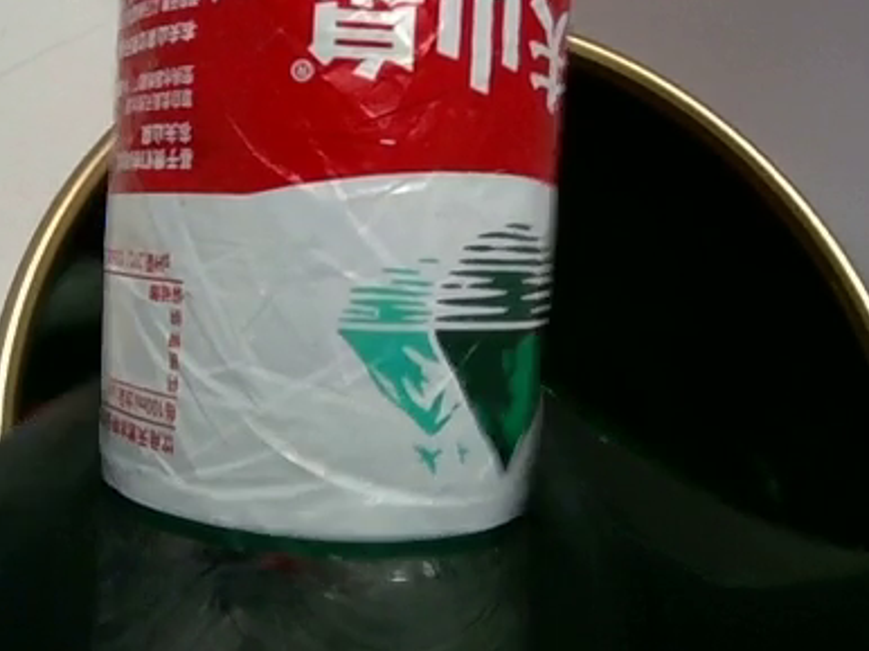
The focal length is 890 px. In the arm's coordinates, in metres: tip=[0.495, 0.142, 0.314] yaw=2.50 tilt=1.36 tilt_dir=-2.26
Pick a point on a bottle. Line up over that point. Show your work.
Bottle: at (341, 129)
Where the gripper would land: (323, 375)
Error right in the picture ≈ -0.011 m (measured in the arm's xy plane; from this camera angle, the point appears right of the landing spot)
Error up in the picture ≈ 0.004 m
Picture right, in the arm's axes = (cos(yaw), sin(yaw)) = (cos(2.50), sin(2.50)) = (-0.801, 0.598)
Picture up, in the arm's axes = (-sin(yaw), cos(yaw)) = (-0.598, -0.801)
Move = error right · picture right + error up · picture up = -0.011 · (-0.801, 0.598) + 0.004 · (-0.598, -0.801) = (0.006, -0.010) m
Target = tip + move = (0.495, 0.142) + (0.006, -0.010) = (0.501, 0.132) m
Distance to move = √(0.006² + (-0.010)²) = 0.012 m
Lined up to begin with (within 0.02 m)? 0.012 < 0.02, so yes
